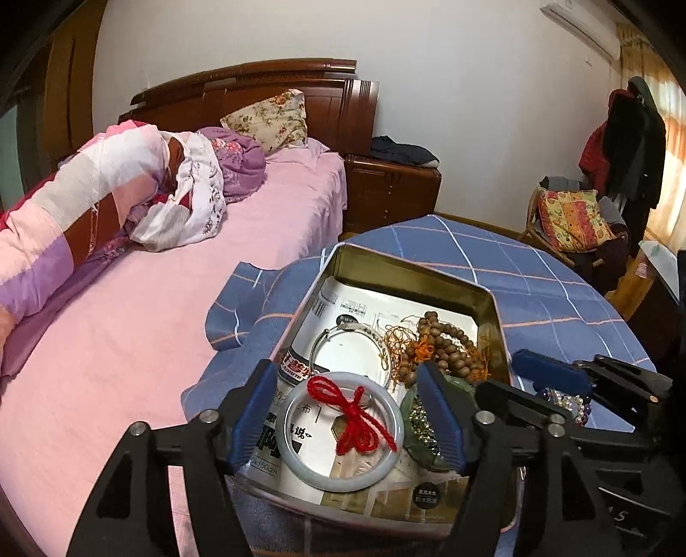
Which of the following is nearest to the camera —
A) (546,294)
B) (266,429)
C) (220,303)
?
(266,429)

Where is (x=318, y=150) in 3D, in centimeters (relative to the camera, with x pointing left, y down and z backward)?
(14.2, -76.9, -124.5)

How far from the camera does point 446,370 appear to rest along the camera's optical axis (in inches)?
6.93

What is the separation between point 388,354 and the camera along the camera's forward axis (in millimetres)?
196

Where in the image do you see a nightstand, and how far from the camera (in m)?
(389, 193), 1.372 m

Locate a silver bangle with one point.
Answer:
(326, 338)

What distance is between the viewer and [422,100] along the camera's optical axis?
1.298 meters

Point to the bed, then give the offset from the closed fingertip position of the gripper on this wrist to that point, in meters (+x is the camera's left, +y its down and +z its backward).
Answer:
(129, 325), offset (0.386, 0.018, -0.222)

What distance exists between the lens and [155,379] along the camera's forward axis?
0.296 meters

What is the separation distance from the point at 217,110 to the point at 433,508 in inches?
73.62

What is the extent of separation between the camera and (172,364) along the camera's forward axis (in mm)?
321

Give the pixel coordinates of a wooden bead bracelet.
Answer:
[445, 342]

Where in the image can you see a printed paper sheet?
(355,308)

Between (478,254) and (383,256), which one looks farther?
(478,254)

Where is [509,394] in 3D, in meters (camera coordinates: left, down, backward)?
(-0.077, 0.046, -0.100)

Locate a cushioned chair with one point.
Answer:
[569,218]

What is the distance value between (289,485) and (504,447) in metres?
0.114

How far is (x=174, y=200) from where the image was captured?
21.40 inches

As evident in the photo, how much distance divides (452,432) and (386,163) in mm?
1464

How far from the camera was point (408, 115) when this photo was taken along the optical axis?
1380 mm

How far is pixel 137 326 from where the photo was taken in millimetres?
356

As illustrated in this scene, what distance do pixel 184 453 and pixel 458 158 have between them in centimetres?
195.9

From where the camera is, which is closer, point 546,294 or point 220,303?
point 546,294
